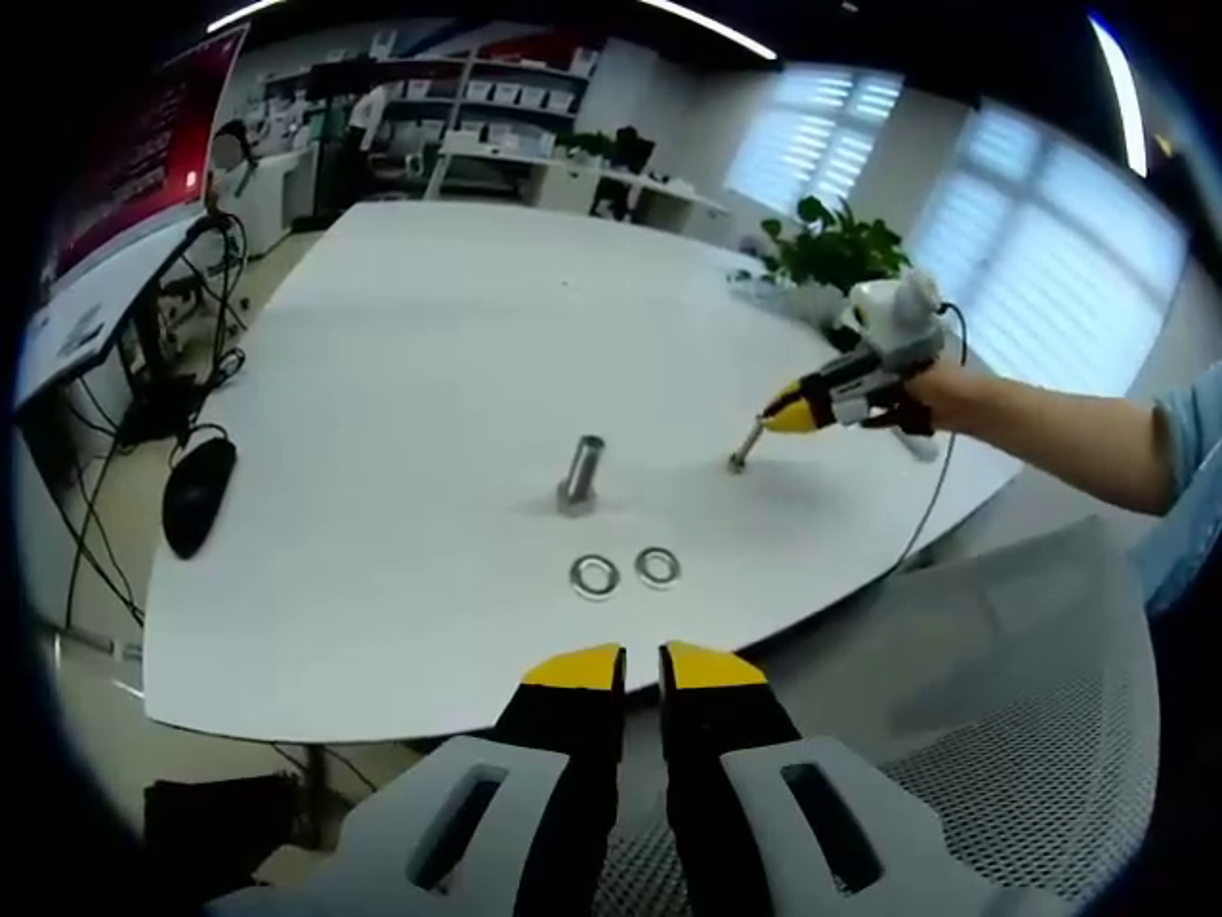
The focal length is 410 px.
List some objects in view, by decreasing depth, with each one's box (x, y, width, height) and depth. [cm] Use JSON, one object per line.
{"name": "green potted plant", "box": [556, 132, 59, 28], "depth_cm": 267.3}
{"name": "green potted plant", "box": [760, 197, 151, 134], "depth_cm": 80.8}
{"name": "silver metal ring", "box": [569, 554, 52, 46], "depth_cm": 28.4}

